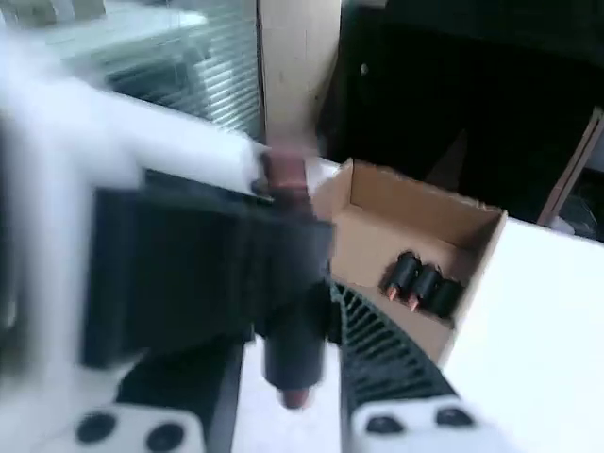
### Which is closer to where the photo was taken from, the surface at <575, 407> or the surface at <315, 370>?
the surface at <315, 370>

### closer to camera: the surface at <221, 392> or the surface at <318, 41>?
the surface at <221, 392>

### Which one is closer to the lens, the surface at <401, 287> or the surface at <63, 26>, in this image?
the surface at <401, 287>

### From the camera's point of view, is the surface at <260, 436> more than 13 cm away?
yes

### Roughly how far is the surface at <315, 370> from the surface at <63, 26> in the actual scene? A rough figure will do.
about 83 cm

